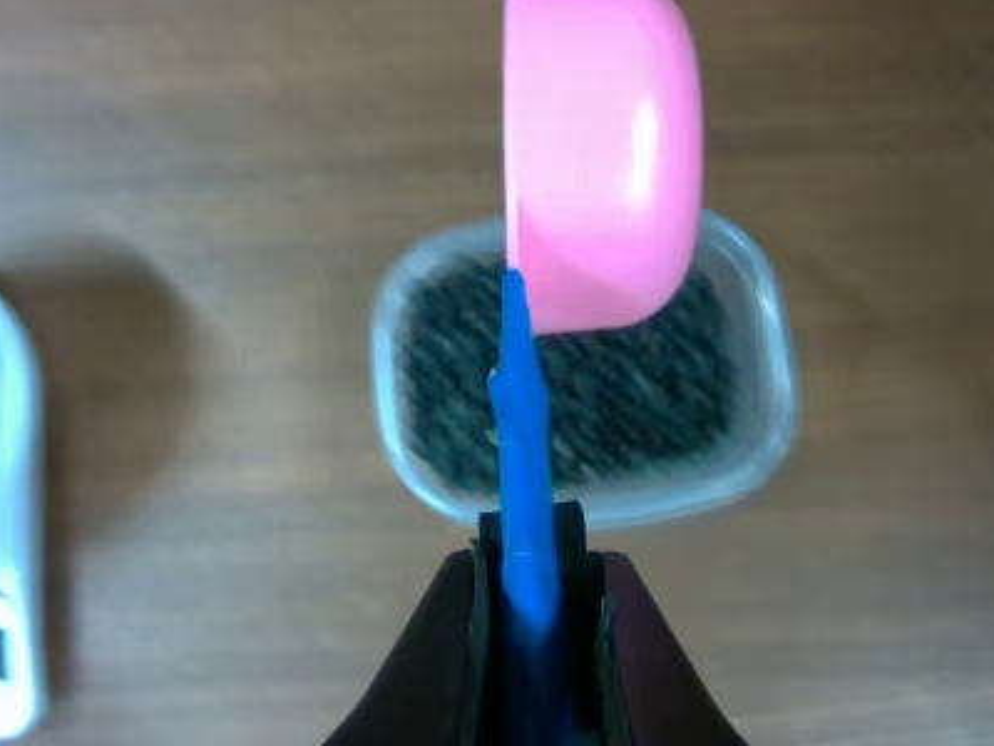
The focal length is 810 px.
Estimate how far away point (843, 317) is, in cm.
39.1
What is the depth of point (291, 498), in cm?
37.3
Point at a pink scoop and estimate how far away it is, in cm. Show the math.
Location: (597, 50)
Edges: (505, 144), (699, 144)
Size in the image = 699 − 505 = 194 px
Physical size ≈ 3.3 cm
Depth = focal length × physical size / size in the image = 810 × 3.3 / 194 = 13.8 cm
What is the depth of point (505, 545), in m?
0.08
